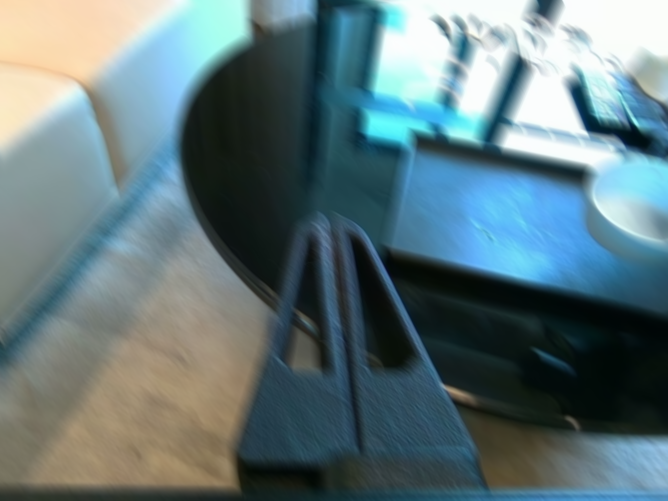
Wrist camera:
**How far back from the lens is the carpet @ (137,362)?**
The carpet @ (137,362) lies at roughly 33.3 inches from the camera.

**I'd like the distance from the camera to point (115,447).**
Point (115,447) lies at roughly 28.9 inches from the camera.

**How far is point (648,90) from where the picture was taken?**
From where the picture was taken, point (648,90) is about 33.3 inches away.

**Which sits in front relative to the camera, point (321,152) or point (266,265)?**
Between point (266,265) and point (321,152), the nearer to the camera turns out to be point (266,265).

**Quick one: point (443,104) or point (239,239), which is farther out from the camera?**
Out of point (239,239) and point (443,104), the one further from the camera is point (443,104).

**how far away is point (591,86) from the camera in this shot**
The range from the camera to point (591,86) is 32.1 inches.

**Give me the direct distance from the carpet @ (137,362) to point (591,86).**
Measured in 3D, the distance from the carpet @ (137,362) to point (591,86) is 37.5 inches.

